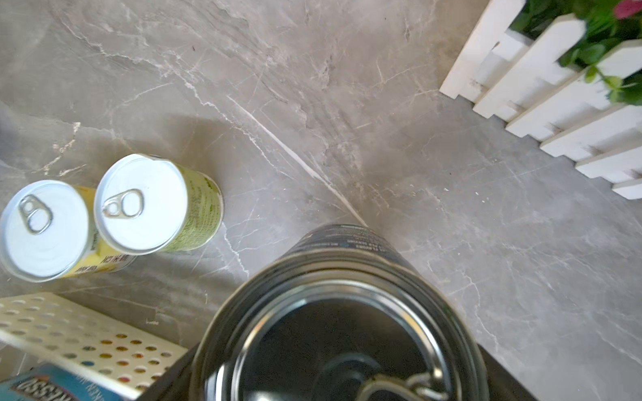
[request] What distance separates the white fence at <567, 95> from the camera? In cm, please. Just the number.
[reply] 19.1
[request] depth from camera for the surface at <438, 281>
In cm, please. Just the number.
[reply] 25.3
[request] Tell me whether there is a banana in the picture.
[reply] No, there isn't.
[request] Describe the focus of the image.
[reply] Slightly soft and blurry
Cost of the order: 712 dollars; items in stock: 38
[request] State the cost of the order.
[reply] The order costs 712 dollars.
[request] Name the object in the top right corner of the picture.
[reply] A white picket-fence planter
[request] Is the gap between the camera and the surface at <116, 141> smaller than 19 cm?
[reply] no
[request] How far away does the surface at <63, 146> sit from the point where this was shot? In cm, please. Just the number.
[reply] 30.5
